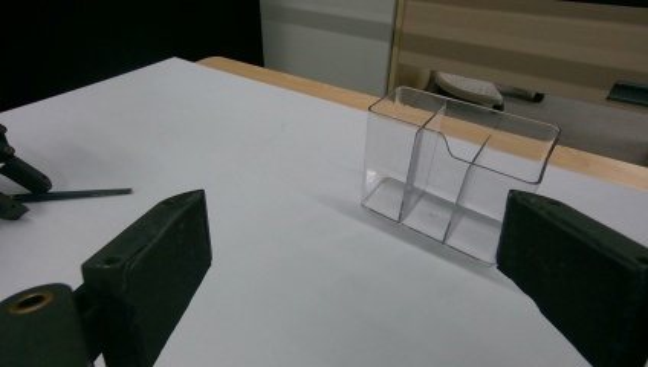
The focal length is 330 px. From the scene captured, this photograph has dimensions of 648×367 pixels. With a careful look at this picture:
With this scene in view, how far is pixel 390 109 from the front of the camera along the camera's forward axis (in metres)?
0.279

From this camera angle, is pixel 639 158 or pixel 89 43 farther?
pixel 639 158

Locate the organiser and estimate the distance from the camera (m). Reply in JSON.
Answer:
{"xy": [457, 172], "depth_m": 0.235}

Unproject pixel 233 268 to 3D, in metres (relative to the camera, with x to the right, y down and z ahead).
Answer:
(-0.070, 0.066, 0.260)

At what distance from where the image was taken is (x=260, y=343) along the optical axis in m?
0.215

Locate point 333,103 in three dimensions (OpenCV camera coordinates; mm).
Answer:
(17, -120, 493)

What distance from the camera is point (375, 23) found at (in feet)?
4.673

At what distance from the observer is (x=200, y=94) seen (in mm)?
519

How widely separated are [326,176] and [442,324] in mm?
183

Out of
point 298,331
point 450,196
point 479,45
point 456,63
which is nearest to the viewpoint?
point 298,331

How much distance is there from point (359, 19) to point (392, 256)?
1.415 m

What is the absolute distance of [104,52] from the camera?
3.745 feet

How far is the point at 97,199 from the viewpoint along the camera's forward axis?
324 millimetres

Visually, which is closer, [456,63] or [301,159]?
[301,159]

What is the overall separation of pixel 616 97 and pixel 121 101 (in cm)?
143.6

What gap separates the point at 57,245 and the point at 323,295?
230 mm

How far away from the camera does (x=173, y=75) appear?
22.81 inches

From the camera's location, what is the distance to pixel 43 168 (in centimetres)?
36.3
